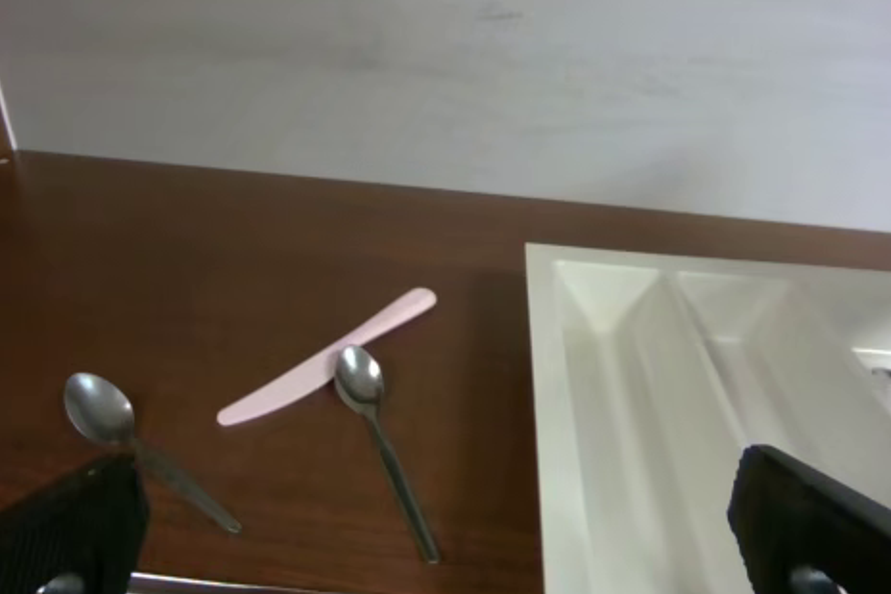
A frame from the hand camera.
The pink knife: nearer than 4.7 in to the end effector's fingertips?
no

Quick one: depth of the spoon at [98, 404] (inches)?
12.6 in

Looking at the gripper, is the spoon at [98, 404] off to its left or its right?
left

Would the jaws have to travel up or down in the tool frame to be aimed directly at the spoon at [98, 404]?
down

